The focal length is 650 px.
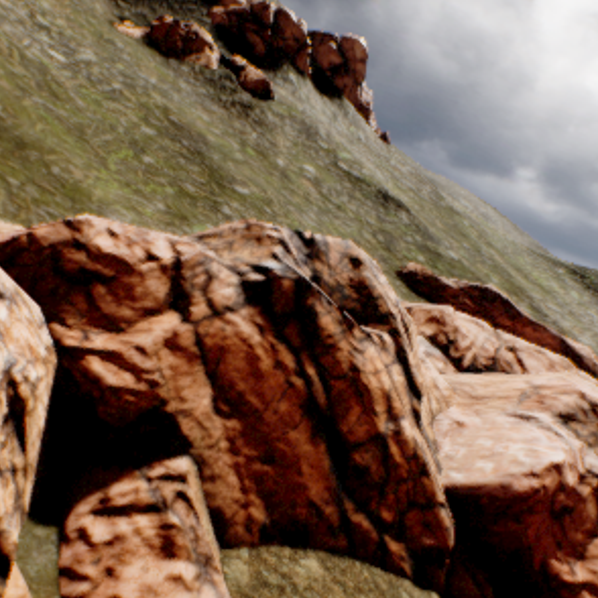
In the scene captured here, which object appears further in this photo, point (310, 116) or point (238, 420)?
point (310, 116)

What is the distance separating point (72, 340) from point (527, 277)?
188 ft

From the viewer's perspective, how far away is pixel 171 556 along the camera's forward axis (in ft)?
48.3

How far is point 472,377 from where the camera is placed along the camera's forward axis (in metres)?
34.5

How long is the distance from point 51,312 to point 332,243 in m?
11.1

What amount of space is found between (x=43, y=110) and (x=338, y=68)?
4931 cm

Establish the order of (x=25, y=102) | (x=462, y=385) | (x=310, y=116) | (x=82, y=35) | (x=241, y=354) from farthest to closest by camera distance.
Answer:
1. (x=310, y=116)
2. (x=82, y=35)
3. (x=25, y=102)
4. (x=462, y=385)
5. (x=241, y=354)

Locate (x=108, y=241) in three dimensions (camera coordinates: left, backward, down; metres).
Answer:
(5.72, -20.11, -1.64)

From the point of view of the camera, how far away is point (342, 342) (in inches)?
848

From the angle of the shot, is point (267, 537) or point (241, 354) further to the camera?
point (241, 354)

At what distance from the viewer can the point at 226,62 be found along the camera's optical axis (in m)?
62.6

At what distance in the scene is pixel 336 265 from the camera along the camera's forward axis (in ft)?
81.8

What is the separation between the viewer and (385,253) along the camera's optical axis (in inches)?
1991

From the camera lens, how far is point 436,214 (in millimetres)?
67492

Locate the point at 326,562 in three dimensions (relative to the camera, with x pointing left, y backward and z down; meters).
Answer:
(-0.84, -18.67, 7.91)

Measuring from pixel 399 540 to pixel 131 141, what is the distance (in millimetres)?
29160

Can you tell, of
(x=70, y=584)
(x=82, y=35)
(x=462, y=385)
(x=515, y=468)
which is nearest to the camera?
(x=70, y=584)

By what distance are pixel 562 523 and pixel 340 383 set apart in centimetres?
1021

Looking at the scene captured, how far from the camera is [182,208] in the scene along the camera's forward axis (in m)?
36.0

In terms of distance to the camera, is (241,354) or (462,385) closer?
(241,354)

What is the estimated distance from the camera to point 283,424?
1952 centimetres

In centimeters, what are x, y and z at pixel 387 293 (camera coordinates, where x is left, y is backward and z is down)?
(-351, -2563, -8)

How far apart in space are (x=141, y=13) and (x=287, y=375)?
56.7m
